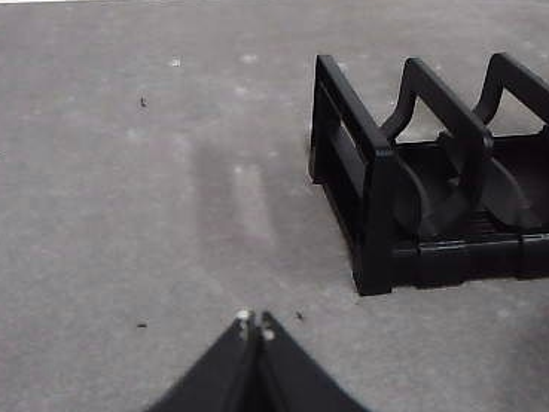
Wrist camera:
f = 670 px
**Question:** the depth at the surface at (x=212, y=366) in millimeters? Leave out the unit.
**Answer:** 105

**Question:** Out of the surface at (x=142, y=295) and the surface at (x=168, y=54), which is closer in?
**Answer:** surface at (x=142, y=295)

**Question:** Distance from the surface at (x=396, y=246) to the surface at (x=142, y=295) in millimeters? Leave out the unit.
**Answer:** 122

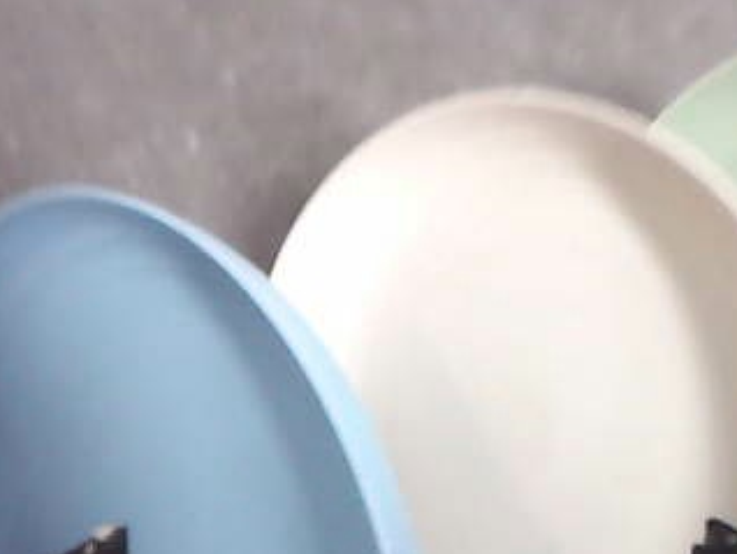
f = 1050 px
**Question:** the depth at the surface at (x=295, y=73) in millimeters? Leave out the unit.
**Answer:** 513

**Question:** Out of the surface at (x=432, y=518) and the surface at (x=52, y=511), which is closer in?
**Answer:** surface at (x=52, y=511)

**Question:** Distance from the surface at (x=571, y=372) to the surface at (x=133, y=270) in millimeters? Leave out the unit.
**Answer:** 133

